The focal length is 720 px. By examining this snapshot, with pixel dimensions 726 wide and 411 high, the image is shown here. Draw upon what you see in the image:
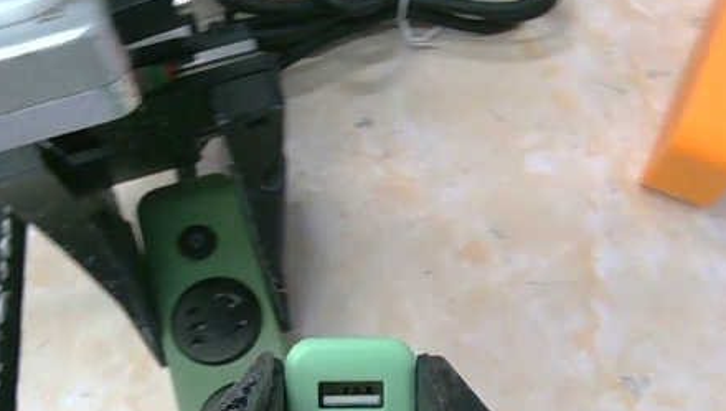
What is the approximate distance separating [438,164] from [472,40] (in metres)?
0.071

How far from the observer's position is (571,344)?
0.986 feet

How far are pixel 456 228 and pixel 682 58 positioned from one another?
0.144 meters

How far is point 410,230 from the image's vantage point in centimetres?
32.8

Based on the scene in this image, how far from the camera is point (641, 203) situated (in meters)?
0.324

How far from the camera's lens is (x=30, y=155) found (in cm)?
21.2

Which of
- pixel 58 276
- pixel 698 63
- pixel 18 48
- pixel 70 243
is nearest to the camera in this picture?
pixel 18 48

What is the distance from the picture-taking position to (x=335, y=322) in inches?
12.31

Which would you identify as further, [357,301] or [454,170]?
[454,170]

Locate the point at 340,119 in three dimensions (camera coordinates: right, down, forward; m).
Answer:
(-0.010, -0.041, 0.354)

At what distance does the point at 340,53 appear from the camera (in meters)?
0.369

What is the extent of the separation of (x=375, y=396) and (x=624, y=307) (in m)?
0.206

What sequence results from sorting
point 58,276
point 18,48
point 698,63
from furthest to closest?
point 58,276 > point 698,63 > point 18,48

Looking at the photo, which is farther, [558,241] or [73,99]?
[558,241]

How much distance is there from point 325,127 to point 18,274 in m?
0.159

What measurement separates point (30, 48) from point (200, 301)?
14.8cm

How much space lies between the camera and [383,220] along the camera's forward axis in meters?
0.331

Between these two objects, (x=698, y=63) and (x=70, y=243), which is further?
(x=698, y=63)

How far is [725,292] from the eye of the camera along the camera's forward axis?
304mm

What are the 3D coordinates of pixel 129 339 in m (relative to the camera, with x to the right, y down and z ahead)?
(-0.104, 0.060, 0.316)

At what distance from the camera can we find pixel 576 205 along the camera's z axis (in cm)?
32.6

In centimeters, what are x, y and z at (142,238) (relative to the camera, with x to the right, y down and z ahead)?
(-9.0, 1.4, 29.4)

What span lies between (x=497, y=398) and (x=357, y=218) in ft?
0.338
